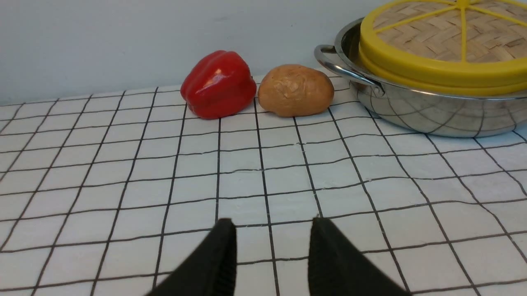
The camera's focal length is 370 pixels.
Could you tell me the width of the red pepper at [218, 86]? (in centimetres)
approx. 8.9 centimetres
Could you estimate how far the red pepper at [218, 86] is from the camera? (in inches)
approx. 17.7 inches
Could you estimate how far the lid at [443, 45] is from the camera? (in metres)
approx. 0.390 metres
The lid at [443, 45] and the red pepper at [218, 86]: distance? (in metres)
approx. 0.252 metres
